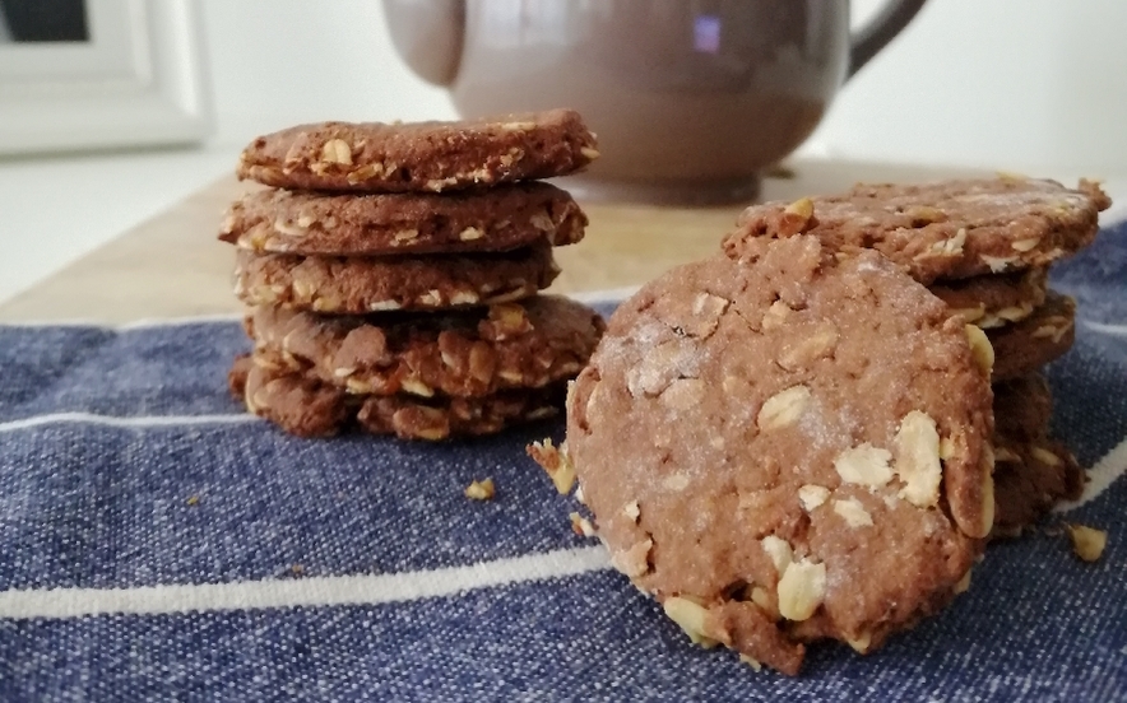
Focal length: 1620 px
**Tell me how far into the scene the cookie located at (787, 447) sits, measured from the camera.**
239 millimeters

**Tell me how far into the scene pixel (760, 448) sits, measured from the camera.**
241 millimeters

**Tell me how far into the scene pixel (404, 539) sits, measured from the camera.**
265 millimeters

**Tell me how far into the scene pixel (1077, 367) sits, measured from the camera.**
326 millimeters

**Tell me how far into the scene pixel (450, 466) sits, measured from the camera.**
293 millimeters

